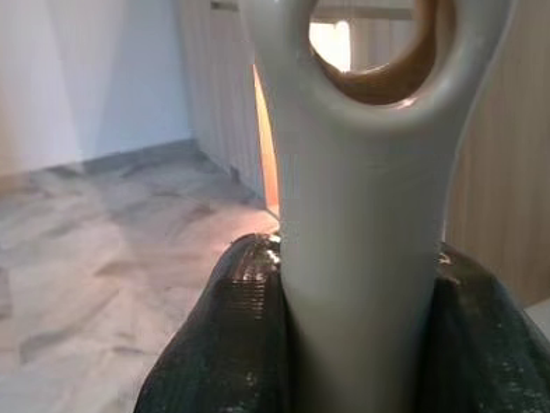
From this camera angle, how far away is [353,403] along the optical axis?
0.246ft

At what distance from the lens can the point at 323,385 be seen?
72mm

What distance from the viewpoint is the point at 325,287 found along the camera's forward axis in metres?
0.067

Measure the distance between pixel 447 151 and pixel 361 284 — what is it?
0.019 meters

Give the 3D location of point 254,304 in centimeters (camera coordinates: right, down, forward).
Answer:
(-0.2, 1.2, 6.9)

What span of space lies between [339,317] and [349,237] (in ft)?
0.033

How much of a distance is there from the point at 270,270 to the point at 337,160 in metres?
0.019

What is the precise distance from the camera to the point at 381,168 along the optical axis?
6.3cm

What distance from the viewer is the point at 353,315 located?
6.8 cm

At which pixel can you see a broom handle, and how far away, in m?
(363,235), 0.065 m

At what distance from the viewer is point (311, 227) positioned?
0.068 metres

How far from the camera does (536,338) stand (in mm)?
73

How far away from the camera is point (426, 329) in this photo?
7.7cm

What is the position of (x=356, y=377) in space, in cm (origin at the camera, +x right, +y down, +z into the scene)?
(1.1, 2.2, 7.2)
